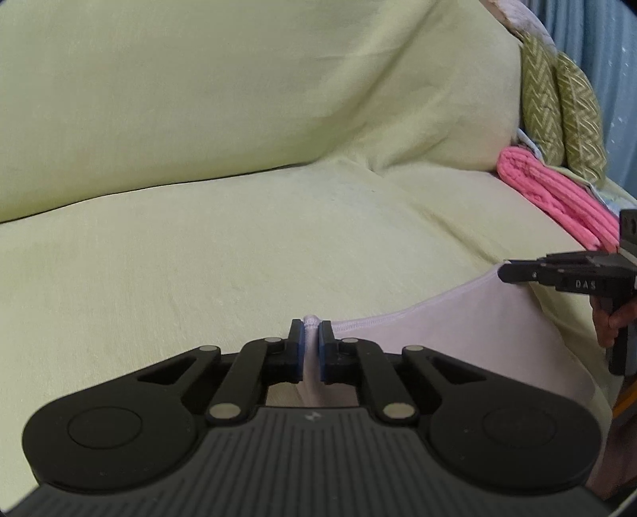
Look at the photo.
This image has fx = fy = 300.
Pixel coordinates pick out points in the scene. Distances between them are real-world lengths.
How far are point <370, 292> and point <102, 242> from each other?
roughly 10.9 inches
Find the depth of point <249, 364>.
Estimated at 3.2 inches.
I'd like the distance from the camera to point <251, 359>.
Roughly 3.4 inches.
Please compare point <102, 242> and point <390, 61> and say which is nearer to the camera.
Point <102, 242>, by the look of it.
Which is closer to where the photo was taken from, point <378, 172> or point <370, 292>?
Point <370, 292> is nearer the lens.
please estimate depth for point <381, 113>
19.6 inches.
